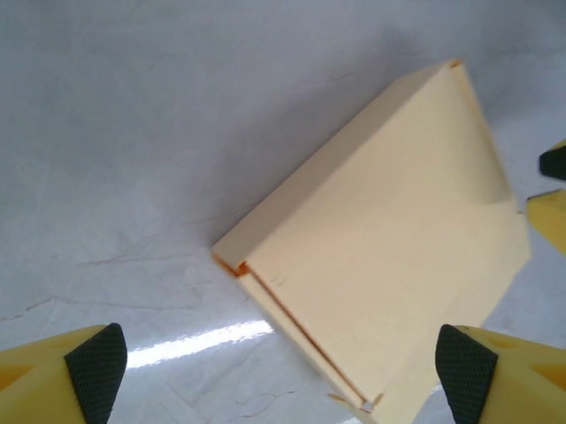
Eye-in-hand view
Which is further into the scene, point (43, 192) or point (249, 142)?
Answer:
Point (249, 142)
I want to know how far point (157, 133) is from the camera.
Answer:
Roughly 153 millimeters
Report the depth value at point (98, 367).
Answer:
Roughly 81 millimeters
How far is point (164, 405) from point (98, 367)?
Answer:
Roughly 106 millimeters
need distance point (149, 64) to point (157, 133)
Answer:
Roughly 29 millimeters
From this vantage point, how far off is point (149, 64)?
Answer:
Roughly 148 millimeters
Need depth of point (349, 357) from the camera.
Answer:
Roughly 159 millimeters
